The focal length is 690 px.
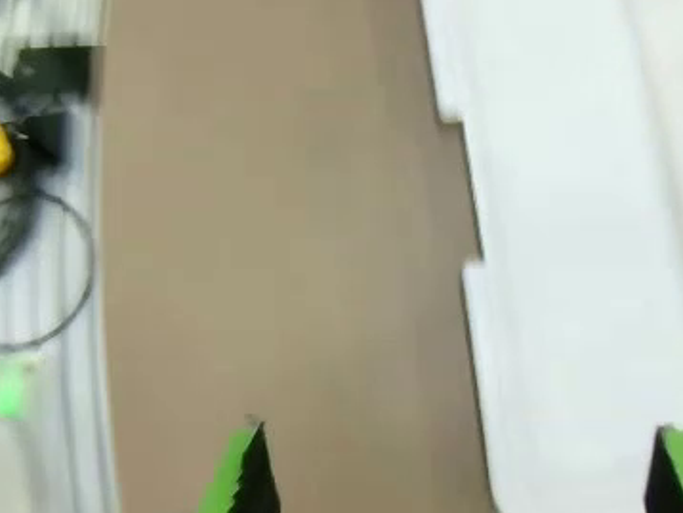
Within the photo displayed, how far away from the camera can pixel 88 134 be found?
0.631 metres

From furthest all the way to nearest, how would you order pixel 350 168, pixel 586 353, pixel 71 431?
pixel 71 431 → pixel 350 168 → pixel 586 353

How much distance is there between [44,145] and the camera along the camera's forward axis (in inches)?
24.40

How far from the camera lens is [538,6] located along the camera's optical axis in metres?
0.480

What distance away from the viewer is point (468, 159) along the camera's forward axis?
0.449 m

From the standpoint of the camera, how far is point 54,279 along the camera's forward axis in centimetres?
61.3

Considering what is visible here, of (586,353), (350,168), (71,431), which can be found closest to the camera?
(586,353)

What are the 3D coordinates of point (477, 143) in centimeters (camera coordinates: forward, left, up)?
(45.7, -9.1, 7.6)

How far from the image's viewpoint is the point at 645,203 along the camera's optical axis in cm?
44.9

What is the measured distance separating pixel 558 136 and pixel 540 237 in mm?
75

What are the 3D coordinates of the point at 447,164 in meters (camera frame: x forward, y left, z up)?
(0.466, -0.072, 0.063)

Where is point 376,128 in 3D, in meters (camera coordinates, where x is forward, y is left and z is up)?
(0.473, -0.024, 0.088)

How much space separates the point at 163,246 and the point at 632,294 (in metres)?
0.319

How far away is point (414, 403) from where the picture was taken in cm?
43.4

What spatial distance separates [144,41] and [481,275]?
0.304 m

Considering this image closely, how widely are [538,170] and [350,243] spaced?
13.8cm

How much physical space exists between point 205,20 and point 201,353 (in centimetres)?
24.5

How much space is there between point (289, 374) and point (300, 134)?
6.44 inches

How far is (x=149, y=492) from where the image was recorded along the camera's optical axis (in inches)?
16.77

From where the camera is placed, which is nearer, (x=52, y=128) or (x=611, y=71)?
(x=611, y=71)

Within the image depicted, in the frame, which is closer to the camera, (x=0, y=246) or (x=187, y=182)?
(x=187, y=182)

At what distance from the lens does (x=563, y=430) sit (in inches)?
16.46

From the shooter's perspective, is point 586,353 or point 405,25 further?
point 405,25
